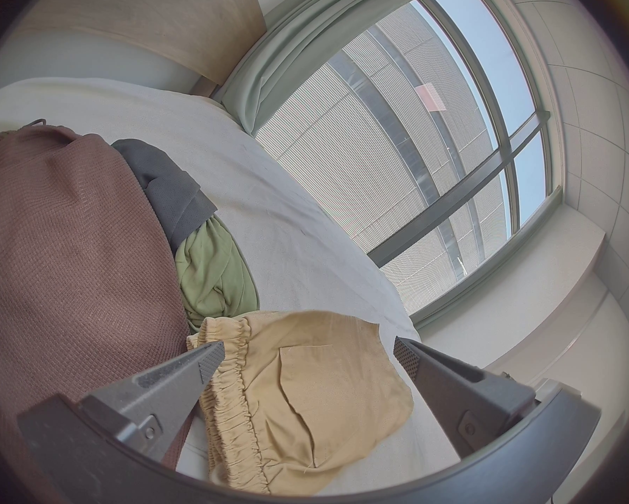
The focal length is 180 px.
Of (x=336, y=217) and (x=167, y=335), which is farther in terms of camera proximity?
(x=336, y=217)

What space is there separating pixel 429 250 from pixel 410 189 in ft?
2.032

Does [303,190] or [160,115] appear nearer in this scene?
[160,115]

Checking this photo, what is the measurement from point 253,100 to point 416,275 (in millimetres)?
1879

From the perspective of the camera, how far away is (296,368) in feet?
0.569

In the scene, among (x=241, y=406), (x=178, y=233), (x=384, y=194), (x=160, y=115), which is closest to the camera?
(x=241, y=406)

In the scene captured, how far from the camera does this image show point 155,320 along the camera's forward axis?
0.096m

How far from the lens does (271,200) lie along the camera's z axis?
47.3 cm

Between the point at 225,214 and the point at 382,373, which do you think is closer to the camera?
the point at 225,214

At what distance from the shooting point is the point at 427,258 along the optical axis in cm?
155.6

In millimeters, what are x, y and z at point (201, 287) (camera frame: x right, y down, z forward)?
(-104, 33, 148)

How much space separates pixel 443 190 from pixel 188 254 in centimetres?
174.0

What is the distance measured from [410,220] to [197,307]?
62.90 inches

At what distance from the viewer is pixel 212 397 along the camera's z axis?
8.7 centimetres

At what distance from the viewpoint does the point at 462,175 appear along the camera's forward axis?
3.950 ft

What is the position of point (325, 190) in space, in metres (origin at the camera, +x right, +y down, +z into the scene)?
(0.080, -0.421, 1.212)

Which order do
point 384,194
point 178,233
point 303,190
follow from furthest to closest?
1. point 384,194
2. point 303,190
3. point 178,233

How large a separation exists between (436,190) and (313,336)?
159.2 cm

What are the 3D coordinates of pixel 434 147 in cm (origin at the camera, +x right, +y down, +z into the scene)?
(87.7, -75.6, 107.1)

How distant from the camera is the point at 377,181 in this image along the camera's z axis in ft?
3.956

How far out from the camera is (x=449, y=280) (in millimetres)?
1736

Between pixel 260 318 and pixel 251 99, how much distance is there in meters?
1.008

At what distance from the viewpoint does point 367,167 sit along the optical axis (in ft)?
3.751
